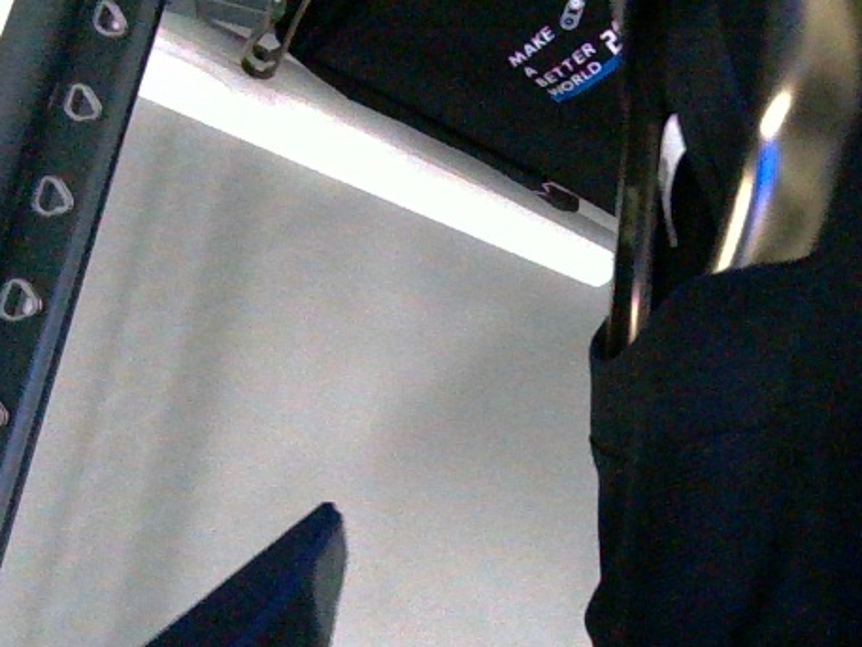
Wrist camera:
> What depth would a depth sensor at the camera report for the rail @ (21, 306)? I need it in centimeters. Just the number.
32.7
> How far do the fingertips need to slide left or right to match up with the rail @ (21, 306)? I need it in centimeters.
left by 23.3
